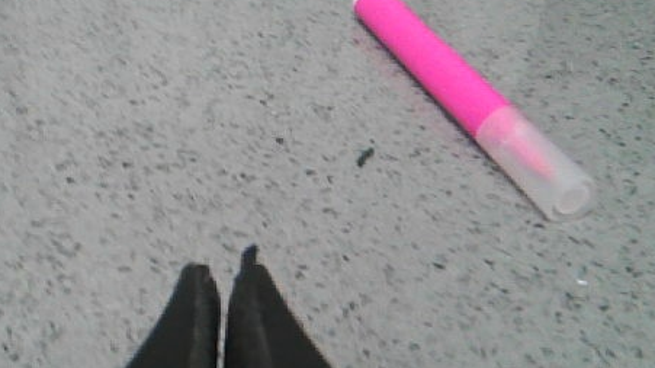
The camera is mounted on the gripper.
Q: Lateral offset, tool tip to the slim magenta-pink pen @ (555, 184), in centimetres? Number only. Count right as positive.
A: 9.0
Q: How far is the slim magenta-pink pen beyond where the jaws currently end, along the gripper axis, in centimetres? Number only.
A: 7.7
